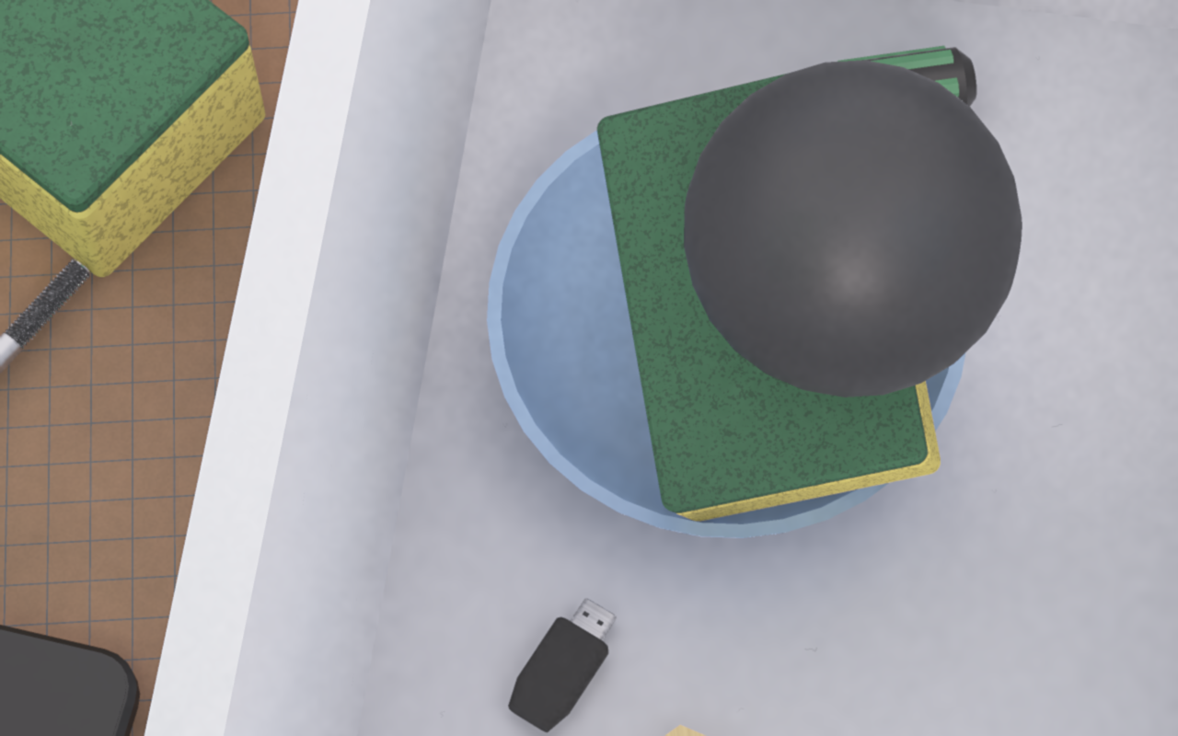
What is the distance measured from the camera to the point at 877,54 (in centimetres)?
69.9

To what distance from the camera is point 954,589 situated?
64.9cm

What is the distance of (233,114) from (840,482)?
0.17 metres

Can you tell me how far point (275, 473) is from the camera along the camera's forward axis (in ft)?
1.58

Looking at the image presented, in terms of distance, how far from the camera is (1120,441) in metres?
0.66

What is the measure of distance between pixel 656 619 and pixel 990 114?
14.6 cm

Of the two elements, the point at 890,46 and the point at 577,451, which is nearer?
the point at 577,451

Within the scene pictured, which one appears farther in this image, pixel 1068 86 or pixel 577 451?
pixel 1068 86

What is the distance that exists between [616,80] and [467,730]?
160 millimetres

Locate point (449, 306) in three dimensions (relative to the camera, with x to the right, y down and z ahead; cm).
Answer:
(-3.2, -1.4, 67.5)

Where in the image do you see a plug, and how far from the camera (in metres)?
(561, 666), 0.634 metres

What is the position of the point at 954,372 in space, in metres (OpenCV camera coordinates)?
(0.079, 0.001, 0.639)

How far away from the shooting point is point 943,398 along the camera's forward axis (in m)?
0.64

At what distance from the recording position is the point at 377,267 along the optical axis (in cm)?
57.0

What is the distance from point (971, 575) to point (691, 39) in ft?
0.48

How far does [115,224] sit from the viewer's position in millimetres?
665

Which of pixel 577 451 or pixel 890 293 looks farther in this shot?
pixel 577 451

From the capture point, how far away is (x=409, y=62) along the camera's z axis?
577mm
